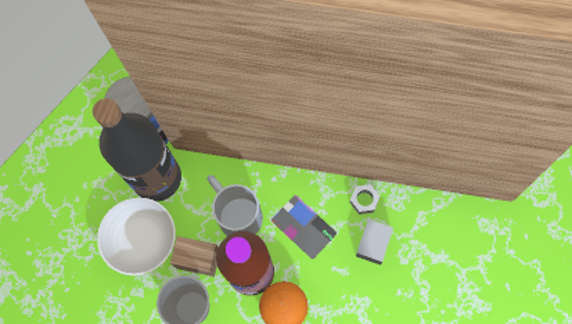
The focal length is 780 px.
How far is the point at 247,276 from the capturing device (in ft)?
3.264

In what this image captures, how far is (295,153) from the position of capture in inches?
43.63

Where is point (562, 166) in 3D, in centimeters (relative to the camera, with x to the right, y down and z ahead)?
(41.8, 0.7, 117.0)

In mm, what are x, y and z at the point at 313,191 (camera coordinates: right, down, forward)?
(42, 44, 1175)

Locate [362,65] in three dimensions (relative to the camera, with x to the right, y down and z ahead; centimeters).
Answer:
(7.6, -9.5, 76.9)

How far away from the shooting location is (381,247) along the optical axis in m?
1.115

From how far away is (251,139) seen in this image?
1.080 m

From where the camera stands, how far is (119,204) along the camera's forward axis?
115.1cm

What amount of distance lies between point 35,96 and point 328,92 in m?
1.232

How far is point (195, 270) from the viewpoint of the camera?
3.666ft

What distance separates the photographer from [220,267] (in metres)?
1.005

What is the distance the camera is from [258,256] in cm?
99.2

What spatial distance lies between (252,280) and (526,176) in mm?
384

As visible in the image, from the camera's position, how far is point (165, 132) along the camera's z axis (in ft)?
3.680
